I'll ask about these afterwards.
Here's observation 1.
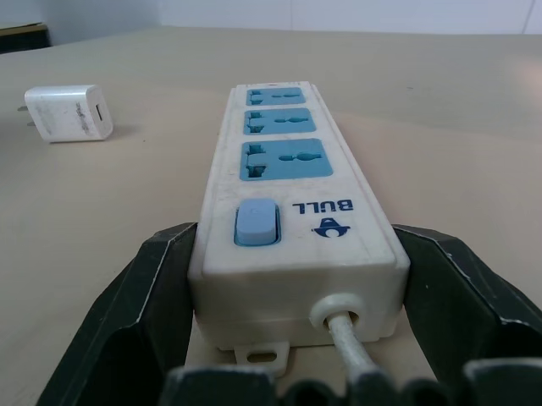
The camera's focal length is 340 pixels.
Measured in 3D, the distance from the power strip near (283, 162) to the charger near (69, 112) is 7.1 inches.
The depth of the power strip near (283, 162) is 4.9 inches.
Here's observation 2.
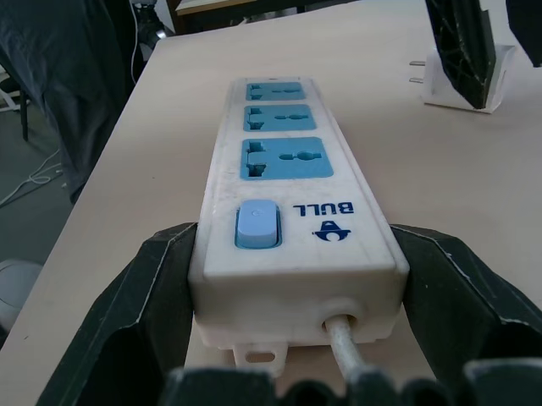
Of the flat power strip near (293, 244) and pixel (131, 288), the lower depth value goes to pixel (131, 288).
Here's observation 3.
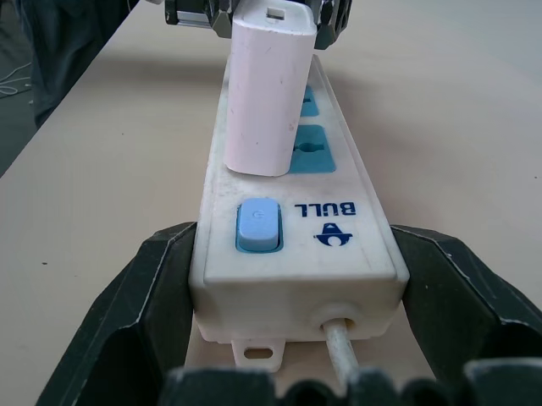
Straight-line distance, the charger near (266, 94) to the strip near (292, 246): 1.6 inches.
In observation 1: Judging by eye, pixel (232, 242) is 3.4 inches from the camera.
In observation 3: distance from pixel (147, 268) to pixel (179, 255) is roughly 0.4 inches
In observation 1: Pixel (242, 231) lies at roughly 3.3 inches from the camera.
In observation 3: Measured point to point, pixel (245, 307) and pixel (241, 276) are 0.4 inches apart.
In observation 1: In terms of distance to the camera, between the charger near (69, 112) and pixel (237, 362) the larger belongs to the charger near (69, 112).
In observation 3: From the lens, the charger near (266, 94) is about 3.6 inches away.
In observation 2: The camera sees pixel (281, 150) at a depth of 5.0 inches.
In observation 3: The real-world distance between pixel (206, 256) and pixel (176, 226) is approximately 0.6 inches.
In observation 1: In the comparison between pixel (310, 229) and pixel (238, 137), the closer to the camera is pixel (310, 229).
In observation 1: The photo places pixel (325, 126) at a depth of 6.0 inches.
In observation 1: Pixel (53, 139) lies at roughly 9.4 inches from the camera.
